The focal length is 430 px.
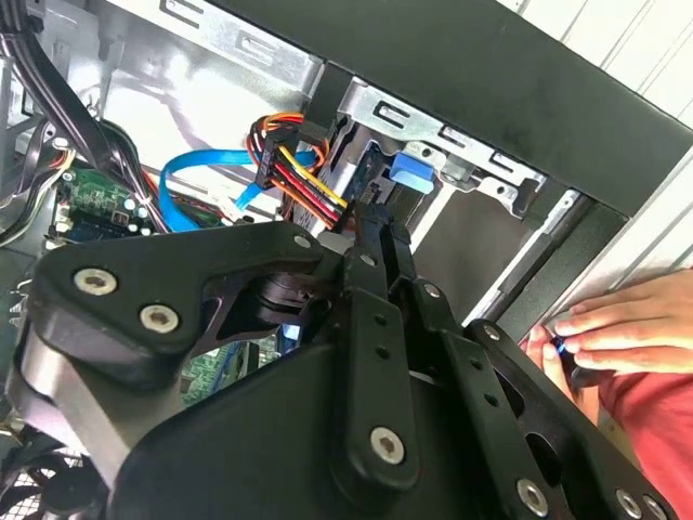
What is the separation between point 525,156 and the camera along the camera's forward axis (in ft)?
0.488

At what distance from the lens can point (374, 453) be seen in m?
0.061

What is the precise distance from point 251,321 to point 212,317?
14 millimetres

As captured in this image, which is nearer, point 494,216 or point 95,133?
point 95,133

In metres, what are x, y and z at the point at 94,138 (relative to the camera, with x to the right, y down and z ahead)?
(-0.109, -0.053, 0.186)

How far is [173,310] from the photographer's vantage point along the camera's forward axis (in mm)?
72

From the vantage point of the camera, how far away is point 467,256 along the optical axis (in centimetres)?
24.8

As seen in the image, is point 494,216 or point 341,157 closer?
point 341,157

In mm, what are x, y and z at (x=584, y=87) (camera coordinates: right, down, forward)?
(78, -55, 138)

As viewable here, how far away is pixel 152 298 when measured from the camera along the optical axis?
0.072 metres

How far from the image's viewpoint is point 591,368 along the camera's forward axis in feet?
1.297

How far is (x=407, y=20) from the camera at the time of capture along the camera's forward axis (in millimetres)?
124

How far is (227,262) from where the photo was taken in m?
0.090

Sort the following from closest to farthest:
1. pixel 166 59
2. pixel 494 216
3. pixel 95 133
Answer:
pixel 95 133 < pixel 494 216 < pixel 166 59

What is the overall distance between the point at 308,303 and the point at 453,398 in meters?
0.044

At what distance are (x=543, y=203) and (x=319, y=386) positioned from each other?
12.8cm

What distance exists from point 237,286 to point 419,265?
225 mm

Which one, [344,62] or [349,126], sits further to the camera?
[349,126]

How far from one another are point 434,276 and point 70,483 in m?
0.329

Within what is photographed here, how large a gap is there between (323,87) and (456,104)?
0.141 ft

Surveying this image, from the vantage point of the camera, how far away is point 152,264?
7.8 centimetres

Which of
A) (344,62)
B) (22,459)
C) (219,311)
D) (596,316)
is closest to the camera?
(219,311)

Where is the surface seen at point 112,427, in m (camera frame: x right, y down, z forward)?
(-0.033, 0.024, 0.061)
